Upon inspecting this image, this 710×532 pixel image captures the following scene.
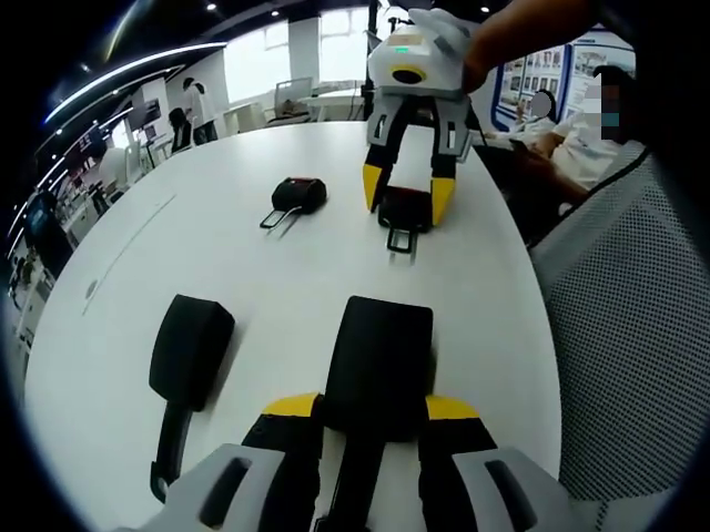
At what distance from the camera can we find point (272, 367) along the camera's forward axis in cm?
13.4

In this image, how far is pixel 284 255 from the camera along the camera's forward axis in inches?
7.80

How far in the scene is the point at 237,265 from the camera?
192 mm

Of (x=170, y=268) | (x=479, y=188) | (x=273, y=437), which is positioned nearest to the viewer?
(x=273, y=437)

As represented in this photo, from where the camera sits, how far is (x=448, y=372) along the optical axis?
0.132m

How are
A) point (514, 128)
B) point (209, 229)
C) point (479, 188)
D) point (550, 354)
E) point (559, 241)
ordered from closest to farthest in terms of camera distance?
1. point (550, 354)
2. point (559, 241)
3. point (209, 229)
4. point (479, 188)
5. point (514, 128)

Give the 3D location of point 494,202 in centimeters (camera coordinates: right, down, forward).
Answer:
(16.9, -11.0, 26.4)

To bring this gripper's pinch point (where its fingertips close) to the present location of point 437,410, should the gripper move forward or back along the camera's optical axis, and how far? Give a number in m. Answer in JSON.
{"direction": "back", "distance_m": 0.028}

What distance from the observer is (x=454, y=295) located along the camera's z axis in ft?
0.557

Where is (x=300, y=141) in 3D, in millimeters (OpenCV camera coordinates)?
(-146, -319, 435)

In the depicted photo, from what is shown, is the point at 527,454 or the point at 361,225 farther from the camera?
the point at 361,225

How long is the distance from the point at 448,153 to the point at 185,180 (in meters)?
0.527

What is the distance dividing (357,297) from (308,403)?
0.195 ft

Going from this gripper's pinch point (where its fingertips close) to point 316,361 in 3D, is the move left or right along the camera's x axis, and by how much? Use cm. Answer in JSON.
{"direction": "left", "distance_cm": 3.4}

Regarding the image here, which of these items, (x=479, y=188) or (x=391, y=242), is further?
(x=479, y=188)

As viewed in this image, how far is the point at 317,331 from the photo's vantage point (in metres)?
0.152

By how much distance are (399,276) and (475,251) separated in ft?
0.271

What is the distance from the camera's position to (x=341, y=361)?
10.4 centimetres

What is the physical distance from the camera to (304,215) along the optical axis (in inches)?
9.30

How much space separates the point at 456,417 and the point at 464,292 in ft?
0.361

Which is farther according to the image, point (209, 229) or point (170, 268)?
point (209, 229)

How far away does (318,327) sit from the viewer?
0.153 metres

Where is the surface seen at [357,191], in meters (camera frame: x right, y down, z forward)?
(-0.010, -0.114, 0.268)

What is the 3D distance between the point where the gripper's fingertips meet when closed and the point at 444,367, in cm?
5.0

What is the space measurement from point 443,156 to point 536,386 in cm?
20.2

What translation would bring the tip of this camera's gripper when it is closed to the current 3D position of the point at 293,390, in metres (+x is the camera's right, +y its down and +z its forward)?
(-0.047, 0.004, 0.010)

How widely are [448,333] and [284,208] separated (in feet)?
0.660
